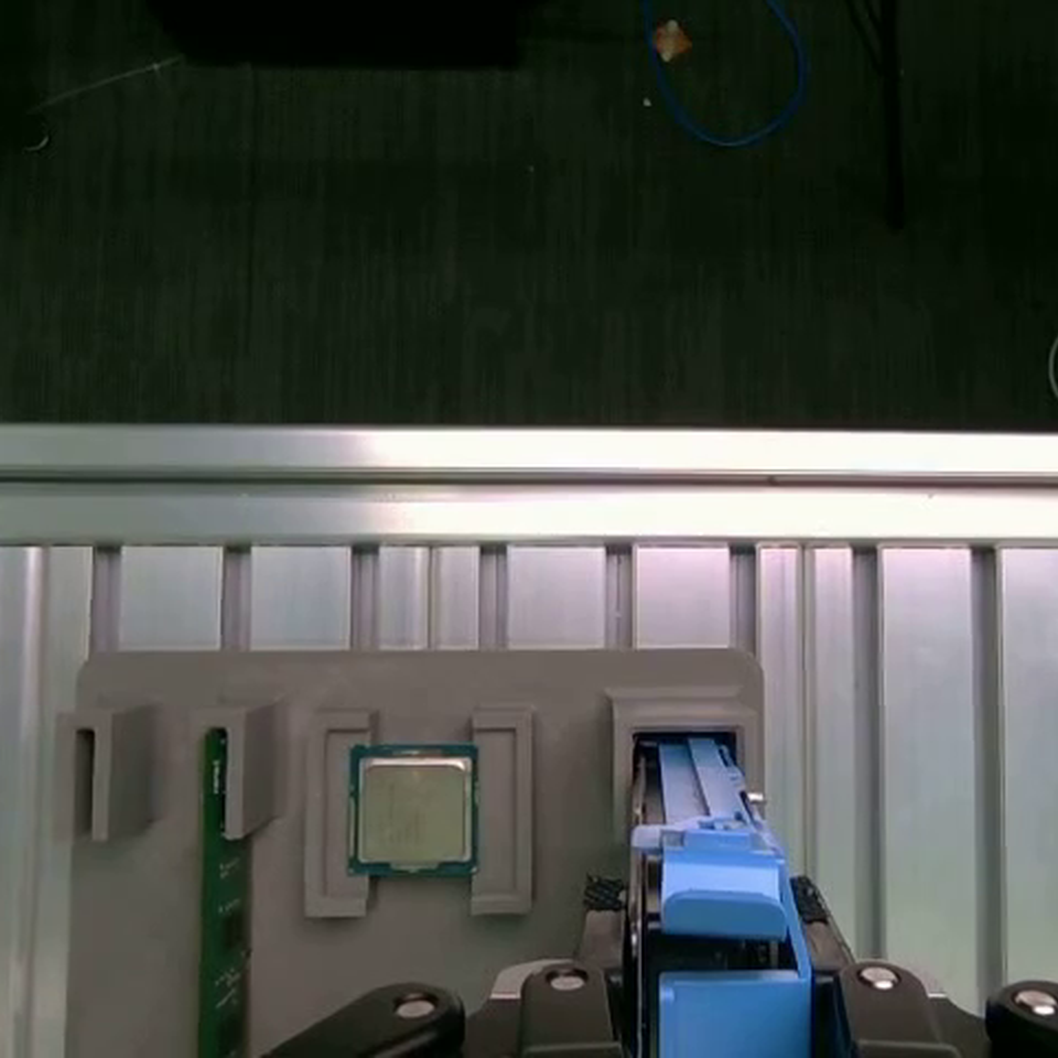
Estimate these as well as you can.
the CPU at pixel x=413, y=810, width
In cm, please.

3.6 cm

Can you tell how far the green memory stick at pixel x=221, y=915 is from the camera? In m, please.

0.245 m

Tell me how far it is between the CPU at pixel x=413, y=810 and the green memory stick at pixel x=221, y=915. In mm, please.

60 mm

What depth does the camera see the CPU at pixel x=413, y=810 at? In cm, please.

25.3 cm

